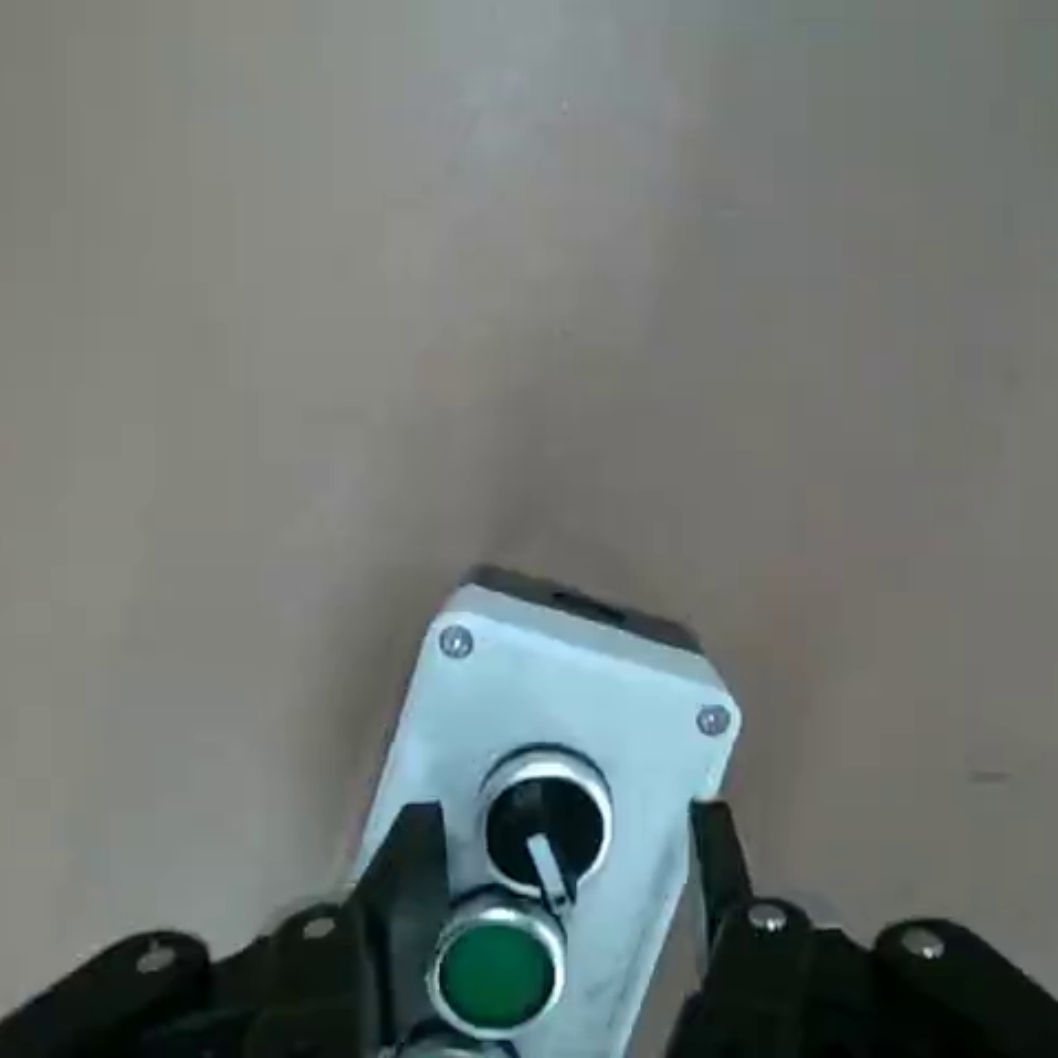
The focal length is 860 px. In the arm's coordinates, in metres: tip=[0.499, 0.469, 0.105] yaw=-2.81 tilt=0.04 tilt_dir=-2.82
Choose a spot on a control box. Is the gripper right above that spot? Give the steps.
Control box: pixel (546, 816)
Where the gripper would land: (573, 793)
Gap right in the picture ≈ -0.006 m
Gap up in the picture ≈ -0.004 m
Picture right, in the arm's axes = (cos(yaw), sin(yaw)) = (cos(-2.81), sin(-2.81)) = (-0.946, -0.326)
Picture up, in the arm's axes = (-sin(yaw), cos(yaw)) = (0.326, -0.946)
Move = gap right * picture right + gap up * picture up = -0.006 * (-0.946, -0.326) + (-0.004) * (0.326, -0.946) = (0.004, 0.006) m
Target = tip + move = (0.499, 0.469) + (0.004, 0.006) = (0.503, 0.475) m
Distance to move = sqrt(0.004^2 + 0.006^2) = 0.007 m
Lined up (within 0.02 m)? 0.007 < 0.02, so yes
